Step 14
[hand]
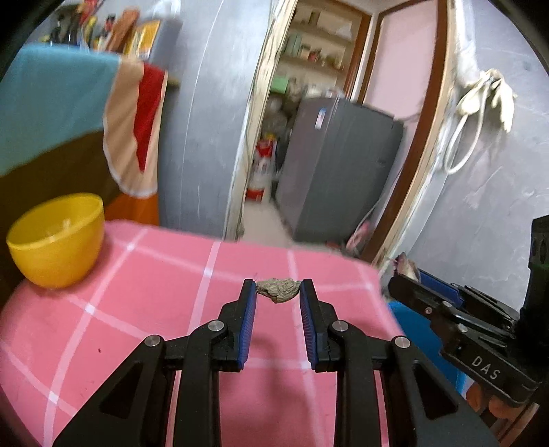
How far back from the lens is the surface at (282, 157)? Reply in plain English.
In this image, the depth of the surface at (282, 157) is roughly 148.0 cm.
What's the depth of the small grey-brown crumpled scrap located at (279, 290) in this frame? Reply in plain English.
From the lens, the small grey-brown crumpled scrap located at (279, 290) is about 12.2 cm away.
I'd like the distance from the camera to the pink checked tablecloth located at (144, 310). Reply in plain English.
In this image, the depth of the pink checked tablecloth located at (144, 310) is roughly 16.0 cm.
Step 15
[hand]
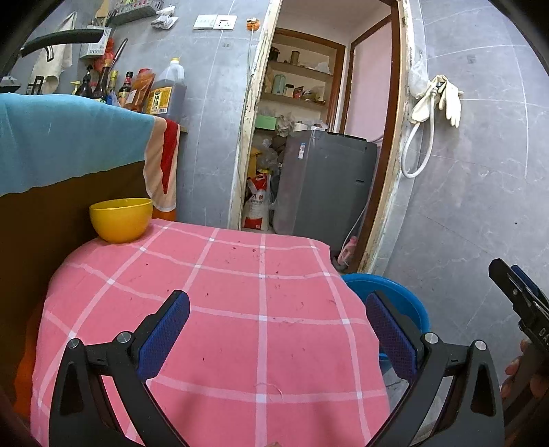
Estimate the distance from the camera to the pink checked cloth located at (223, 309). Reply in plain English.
The range from the camera to the pink checked cloth located at (223, 309) is 23.1 cm.
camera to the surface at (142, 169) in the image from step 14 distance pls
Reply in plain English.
The surface at (142, 169) in the image from step 14 appears at a camera distance of 36.2 cm.
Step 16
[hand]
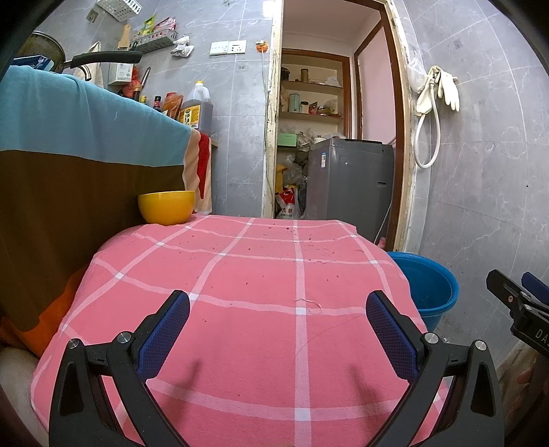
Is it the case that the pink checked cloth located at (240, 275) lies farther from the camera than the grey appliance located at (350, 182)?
no
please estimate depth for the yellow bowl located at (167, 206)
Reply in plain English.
The distance between the camera and the yellow bowl located at (167, 206) comes out to 36.6 cm.
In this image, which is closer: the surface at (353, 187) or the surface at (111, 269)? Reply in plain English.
The nearer to the camera, of the surface at (353, 187) and the surface at (111, 269), is the surface at (111, 269).
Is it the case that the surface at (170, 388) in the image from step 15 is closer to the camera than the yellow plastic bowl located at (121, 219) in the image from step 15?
yes
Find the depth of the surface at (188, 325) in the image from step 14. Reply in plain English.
The picture puts the surface at (188, 325) in the image from step 14 at a depth of 16.8 cm.
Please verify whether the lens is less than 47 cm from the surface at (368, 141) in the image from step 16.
no
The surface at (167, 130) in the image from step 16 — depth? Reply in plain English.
In camera coordinates, the surface at (167, 130) in the image from step 16 has a depth of 37.5 cm.
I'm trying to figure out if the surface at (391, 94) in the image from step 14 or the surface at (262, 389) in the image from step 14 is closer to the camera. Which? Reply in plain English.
Depth-wise, of the surface at (391, 94) in the image from step 14 and the surface at (262, 389) in the image from step 14, the nearer is the surface at (262, 389) in the image from step 14.
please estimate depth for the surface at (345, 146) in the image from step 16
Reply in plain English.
From where the picture was taken, the surface at (345, 146) in the image from step 16 is about 115.9 cm away.
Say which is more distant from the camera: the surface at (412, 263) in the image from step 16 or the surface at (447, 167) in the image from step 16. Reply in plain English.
Of the two, the surface at (412, 263) in the image from step 16 and the surface at (447, 167) in the image from step 16, the farther is the surface at (447, 167) in the image from step 16.
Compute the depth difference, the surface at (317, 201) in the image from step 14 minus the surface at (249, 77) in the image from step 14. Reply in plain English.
The surface at (317, 201) in the image from step 14 is farther from the camera than the surface at (249, 77) in the image from step 14 by 63.9 cm.
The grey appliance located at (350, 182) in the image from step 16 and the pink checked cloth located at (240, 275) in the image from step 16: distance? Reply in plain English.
The estimated distance from the pink checked cloth located at (240, 275) in the image from step 16 to the grey appliance located at (350, 182) in the image from step 16 is 116.7 cm.
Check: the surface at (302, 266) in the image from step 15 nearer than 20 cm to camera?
no
